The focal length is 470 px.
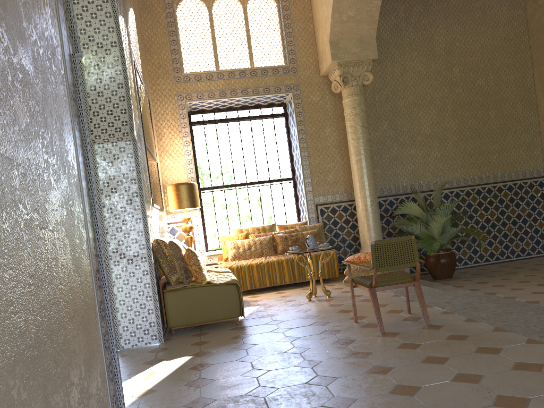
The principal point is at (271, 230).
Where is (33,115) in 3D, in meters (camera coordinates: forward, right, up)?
(2.56, -1.30, 0.63)

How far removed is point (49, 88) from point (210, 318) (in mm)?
5245

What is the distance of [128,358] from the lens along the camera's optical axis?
6509mm

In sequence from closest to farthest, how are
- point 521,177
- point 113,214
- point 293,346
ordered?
point 293,346
point 113,214
point 521,177

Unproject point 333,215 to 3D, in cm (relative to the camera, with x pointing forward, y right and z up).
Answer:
(1271, 166, 39)

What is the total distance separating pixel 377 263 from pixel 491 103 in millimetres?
9626

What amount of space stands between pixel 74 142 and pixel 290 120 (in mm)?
10238

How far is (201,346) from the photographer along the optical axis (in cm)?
664

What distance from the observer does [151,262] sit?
7.10 metres

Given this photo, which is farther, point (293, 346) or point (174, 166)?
point (174, 166)

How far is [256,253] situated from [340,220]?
8.74 ft

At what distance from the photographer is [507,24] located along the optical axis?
44.3ft

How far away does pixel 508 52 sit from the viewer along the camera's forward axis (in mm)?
13484

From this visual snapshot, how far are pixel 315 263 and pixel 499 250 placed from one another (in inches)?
232

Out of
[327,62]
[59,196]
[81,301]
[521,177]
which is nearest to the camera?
[59,196]

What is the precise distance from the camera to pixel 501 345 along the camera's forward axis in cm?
503

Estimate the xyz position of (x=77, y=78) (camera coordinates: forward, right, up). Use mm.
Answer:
(3665, -1513, 1180)

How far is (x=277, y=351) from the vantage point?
588cm

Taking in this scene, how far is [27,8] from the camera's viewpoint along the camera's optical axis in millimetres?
2698

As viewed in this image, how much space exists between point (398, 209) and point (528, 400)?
334 inches

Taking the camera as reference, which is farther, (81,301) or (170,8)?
(170,8)

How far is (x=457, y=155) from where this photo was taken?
1326 cm

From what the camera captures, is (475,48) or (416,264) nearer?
(416,264)
